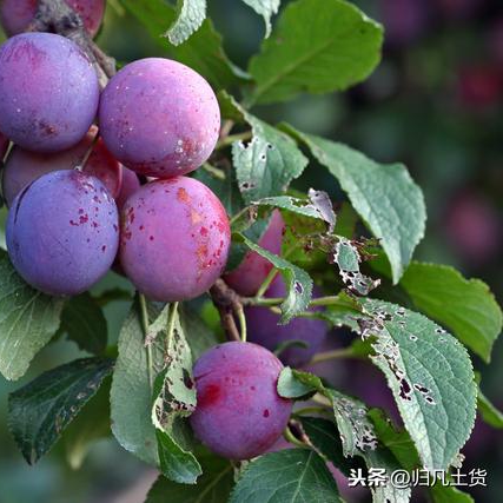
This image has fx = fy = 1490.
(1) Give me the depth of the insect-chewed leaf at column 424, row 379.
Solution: 19.3 inches
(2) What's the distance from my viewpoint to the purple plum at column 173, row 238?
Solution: 19.6 inches
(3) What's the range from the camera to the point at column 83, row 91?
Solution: 20.0 inches
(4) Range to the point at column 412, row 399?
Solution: 19.1 inches
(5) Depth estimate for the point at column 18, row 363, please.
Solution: 20.1 inches
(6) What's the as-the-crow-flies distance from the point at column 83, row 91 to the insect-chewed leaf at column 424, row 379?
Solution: 5.9 inches
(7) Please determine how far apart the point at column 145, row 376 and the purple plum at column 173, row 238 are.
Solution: 2.0 inches
